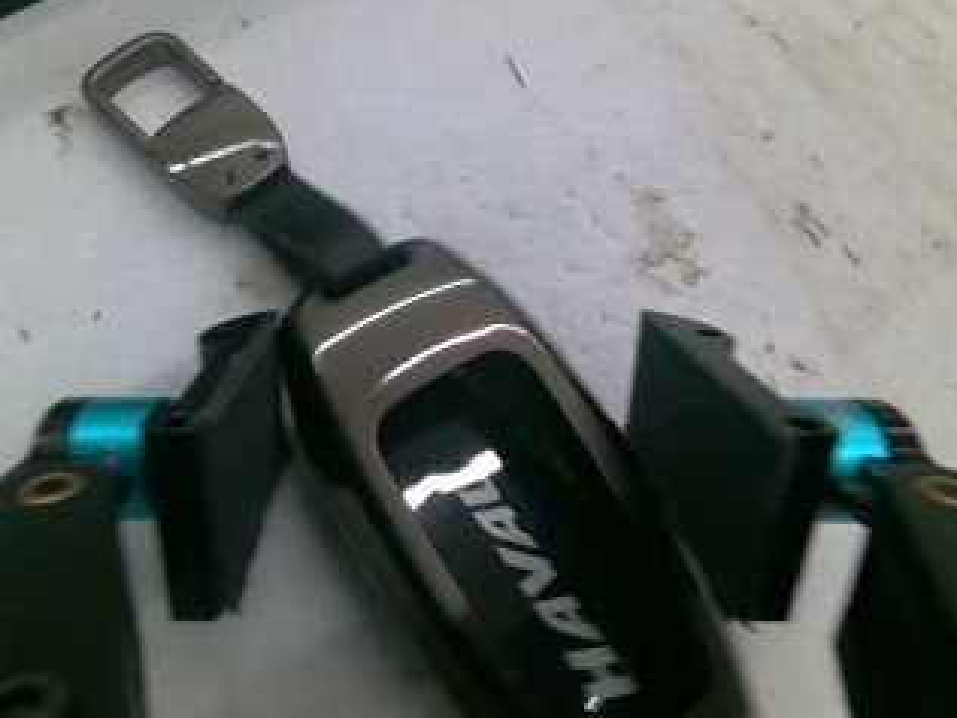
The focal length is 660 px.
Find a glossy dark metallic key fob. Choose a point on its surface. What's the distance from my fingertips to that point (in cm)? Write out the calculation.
Where the fingertips would meet: pixel (456, 398), depth ≈ 11.4 cm
Glossy dark metallic key fob: pixel (501, 513), depth ≈ 8.2 cm
Ahead = object depth − fingertip depth = 8.2 − 11.4 = -3.2 cm
Right of the fingertips ≈ 0.3 cm
Down from the fingertips ≈ 1.2 cm
Total distance = √(ahead² + right² + down²) = √((-3.2)² + 0.3² + 1.2²) = 3.4 cm
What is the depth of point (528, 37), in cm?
14.0
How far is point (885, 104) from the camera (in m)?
0.142
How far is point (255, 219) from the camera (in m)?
0.117
